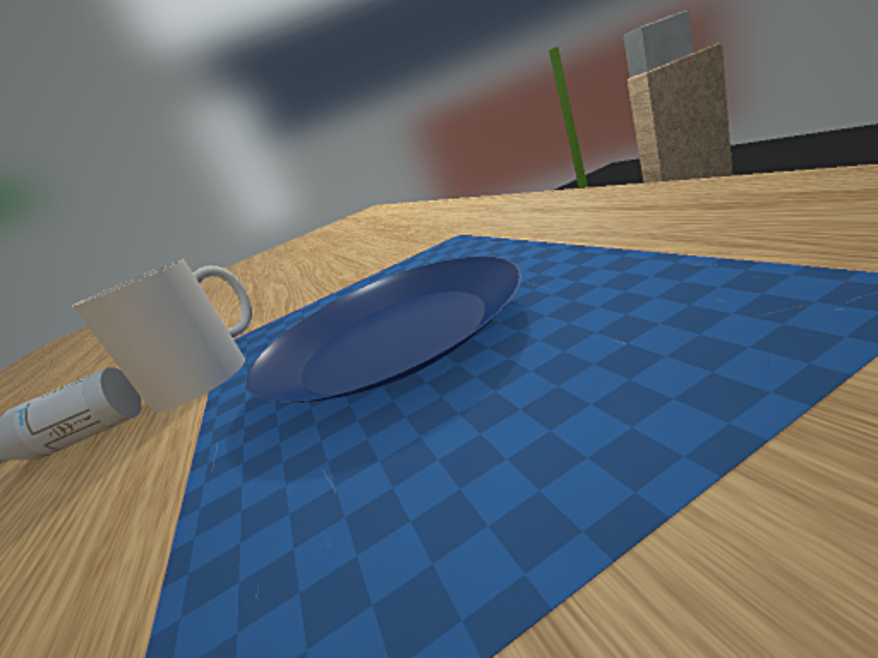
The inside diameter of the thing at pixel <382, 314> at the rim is 8.2 in.
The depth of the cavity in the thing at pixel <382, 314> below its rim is 0.7 in.
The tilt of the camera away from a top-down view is 68 deg.
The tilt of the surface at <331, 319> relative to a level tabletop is 31 deg.
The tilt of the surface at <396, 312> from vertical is 89 deg.
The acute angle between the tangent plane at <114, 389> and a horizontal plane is 90 deg.
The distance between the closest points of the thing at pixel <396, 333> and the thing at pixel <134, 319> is 2.4 in.
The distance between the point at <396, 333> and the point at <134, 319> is 8.2 in.
